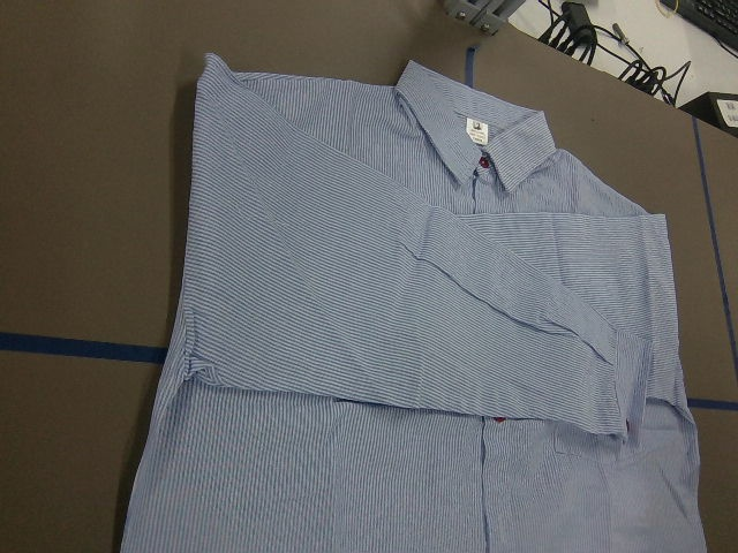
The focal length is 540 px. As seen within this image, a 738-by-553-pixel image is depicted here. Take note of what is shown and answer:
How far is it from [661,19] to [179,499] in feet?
3.75

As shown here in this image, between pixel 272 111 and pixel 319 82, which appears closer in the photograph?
pixel 272 111

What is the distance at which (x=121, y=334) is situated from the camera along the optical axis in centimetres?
33.1

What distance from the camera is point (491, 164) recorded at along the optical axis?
1.711ft

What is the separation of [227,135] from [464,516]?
0.34m

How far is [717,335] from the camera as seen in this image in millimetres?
644

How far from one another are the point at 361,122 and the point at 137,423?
0.29m

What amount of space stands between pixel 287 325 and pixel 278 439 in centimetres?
7.8

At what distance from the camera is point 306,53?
0.46 m

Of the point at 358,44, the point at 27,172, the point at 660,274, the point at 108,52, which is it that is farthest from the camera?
the point at 660,274

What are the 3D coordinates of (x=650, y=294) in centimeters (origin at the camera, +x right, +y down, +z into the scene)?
(30.5, 1.6, 58.0)

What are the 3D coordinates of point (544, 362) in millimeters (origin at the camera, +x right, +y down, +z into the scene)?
(159, 75, 487)

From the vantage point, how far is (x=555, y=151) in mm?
565

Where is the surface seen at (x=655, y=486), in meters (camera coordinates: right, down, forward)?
(0.278, 0.202, 0.520)

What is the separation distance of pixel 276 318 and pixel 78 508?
161mm

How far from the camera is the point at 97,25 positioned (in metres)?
0.37

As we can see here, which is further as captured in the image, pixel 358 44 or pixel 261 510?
pixel 358 44

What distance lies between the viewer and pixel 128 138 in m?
0.36

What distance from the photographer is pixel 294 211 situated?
0.41 metres

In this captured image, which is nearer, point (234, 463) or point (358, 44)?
point (234, 463)

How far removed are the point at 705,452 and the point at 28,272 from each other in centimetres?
64.7

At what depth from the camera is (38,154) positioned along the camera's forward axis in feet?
1.09

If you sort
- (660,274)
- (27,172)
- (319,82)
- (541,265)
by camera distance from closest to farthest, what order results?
(27,172)
(319,82)
(541,265)
(660,274)
